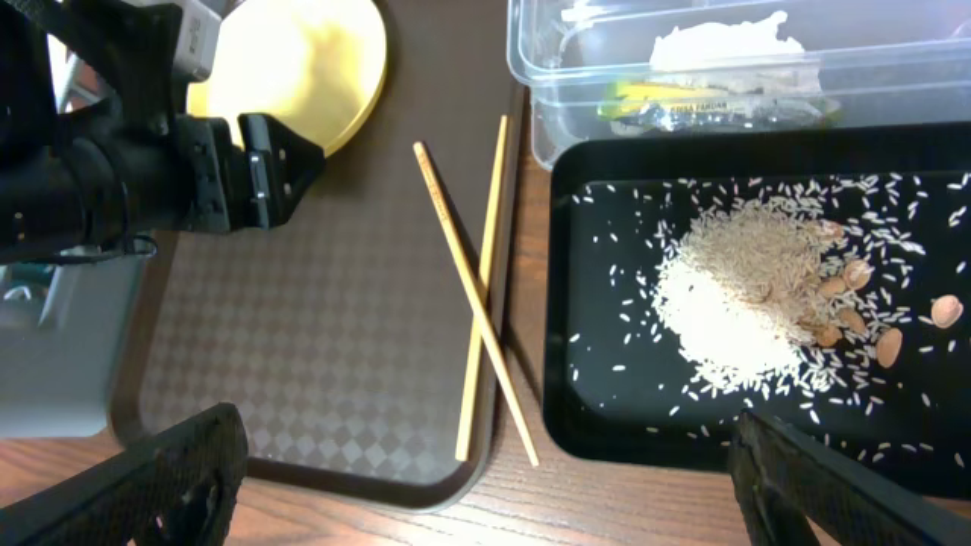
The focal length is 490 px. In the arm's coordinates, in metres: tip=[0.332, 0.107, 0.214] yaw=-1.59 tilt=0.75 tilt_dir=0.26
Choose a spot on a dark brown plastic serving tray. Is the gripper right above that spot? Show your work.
Dark brown plastic serving tray: at (612, 423)
Going straight down, the gripper lands at: (571, 429)
Error right in the image: about 0.024 m
Error up in the image: about 0.003 m
Image right, in the arm's axes = (cos(yaw), sin(yaw)) = (cos(-1.59), sin(-1.59)) = (-0.019, -1.000)
Image up, in the arm's axes = (-sin(yaw), cos(yaw)) = (1.000, -0.019)
Move = error right * image right + error up * image up = 0.024 * (-0.019, -1.000) + 0.003 * (1.000, -0.019) = (0.003, -0.024) m
New position = tip + move = (0.332, 0.107) + (0.003, -0.024) = (0.335, 0.083) m
Length of the move = sqrt(0.003^2 + (-0.024)^2) = 0.024 m
Lined up (within 0.02 m)? 0.024 >= 0.02, so no
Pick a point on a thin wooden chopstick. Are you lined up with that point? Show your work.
Thin wooden chopstick: at (471, 282)
Going straight down, the gripper lands at: (571, 429)
Error right in the image: about -0.062 m
Error up in the image: about 0.093 m
Image right, in the arm's axes = (cos(yaw), sin(yaw)) = (cos(-1.59), sin(-1.59)) = (-0.019, -1.000)
Image up, in the arm's axes = (-sin(yaw), cos(yaw)) = (1.000, -0.019)
Move = error right * image right + error up * image up = -0.062 * (-0.019, -1.000) + 0.093 * (1.000, -0.019) = (0.094, 0.060) m
New position = tip + move = (0.332, 0.107) + (0.094, 0.060) = (0.426, 0.167) m
Length of the move = sqrt(0.094^2 + 0.060^2) = 0.112 m
Lined up (within 0.02 m)? 0.112 >= 0.02, so no
